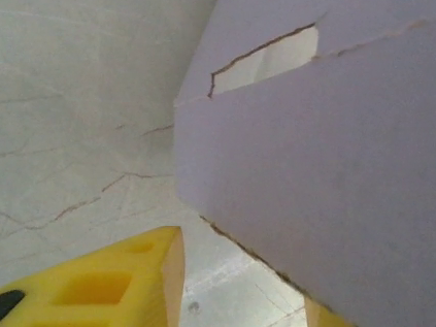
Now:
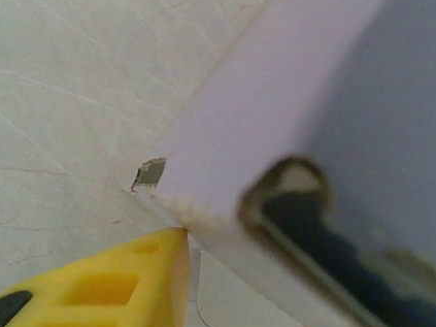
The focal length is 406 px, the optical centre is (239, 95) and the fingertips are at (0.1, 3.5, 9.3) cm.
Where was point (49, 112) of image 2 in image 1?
[24, 39]
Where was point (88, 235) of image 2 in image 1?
[98, 144]
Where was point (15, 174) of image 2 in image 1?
[12, 106]
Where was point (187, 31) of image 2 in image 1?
out of view
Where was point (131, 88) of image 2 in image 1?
out of view
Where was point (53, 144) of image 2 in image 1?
[38, 70]
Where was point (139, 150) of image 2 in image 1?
[123, 58]
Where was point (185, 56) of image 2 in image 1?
out of view
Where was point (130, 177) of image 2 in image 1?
[122, 85]
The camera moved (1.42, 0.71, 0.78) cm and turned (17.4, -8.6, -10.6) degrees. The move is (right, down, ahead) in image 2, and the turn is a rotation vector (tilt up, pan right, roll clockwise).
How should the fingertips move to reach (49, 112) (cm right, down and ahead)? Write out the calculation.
Same point in image 1: (24, 39)
Lens distortion: small
Without the rotation = (24, 39) rotated by (-17.4, 8.6, 10.6) degrees = (100, 132)
Parallax in x = 100 - 49 = 51 px
Pixels from centre = 100 - 239 = -139 px
Depth = (focal length × move right - pixels from centre × move ahead) / parallax = (406 × 1.42 - (-139) × 0.78) / 51 = (576.52 - (-108.42)) / 51 = 684.94 / 51 = 13.4 cm
Right of the camera = (x - centre x) × depth / focal length = (49 - 239) × 13.4 / 406 = -6.3 cm
Down from the camera = (y - centre y) × depth / focal length = (112 - 95) × 13.4 / 406 = 0.6 cm
Offset = (right, down, depth) - fingertips = (-6.3, 0.6, 13.4) - (0.1, 3.5, 9.3) = (-6.4, -2.9, 4.1) cm
Between the fingers? no
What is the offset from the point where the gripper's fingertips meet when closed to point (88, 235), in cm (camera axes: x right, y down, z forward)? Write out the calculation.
Same point in image 1: (98, 144)
Lens distortion: small
Without the rotation = (98, 144) rotated by (-17.4, 8.6, 10.6) degrees = (137, 249)
Parallax in x = 137 - 88 = 49 px
Pixels from centre = 137 - 239 = -102 px
Depth = (focal length × move right - pixels from centre × move ahead) / parallax = (406 × 1.42 - (-102) × 0.78) / 49 = (576.52 - (-79.56)) / 49 = 656.08 / 49 = 13.4 cm
Right of the camera = (x - centre x) × depth / focal length = (88 - 239) × 13.4 / 406 = -5.0 cm
Down from the camera = (y - centre y) × depth / focal length = (235 - 95) × 13.4 / 406 = 4.6 cm
Offset = (right, down, depth) - fingertips = (-5.0, 4.6, 13.4) - (0.1, 3.5, 9.3) = (-5.1, 1.1, 4.1) cm
Between the fingers? no
